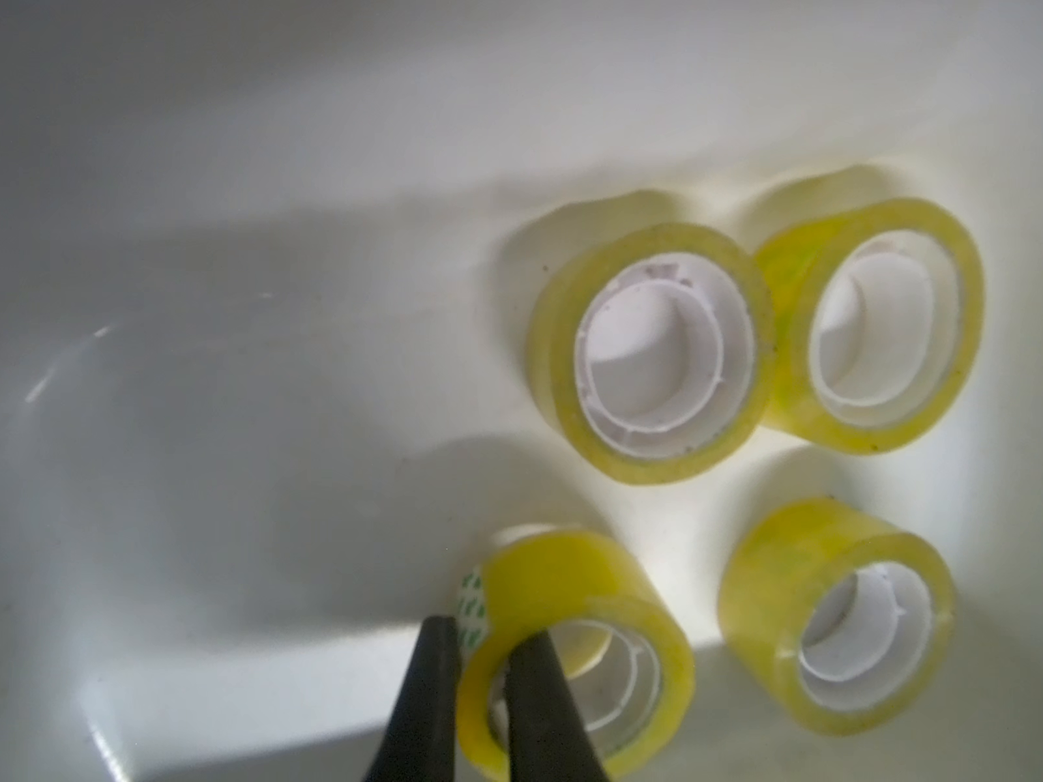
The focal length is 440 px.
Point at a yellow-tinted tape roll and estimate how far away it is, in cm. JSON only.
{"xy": [875, 637], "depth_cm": 10.6}
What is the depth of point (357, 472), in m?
0.10
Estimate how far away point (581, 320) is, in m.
0.08
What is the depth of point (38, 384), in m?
0.08
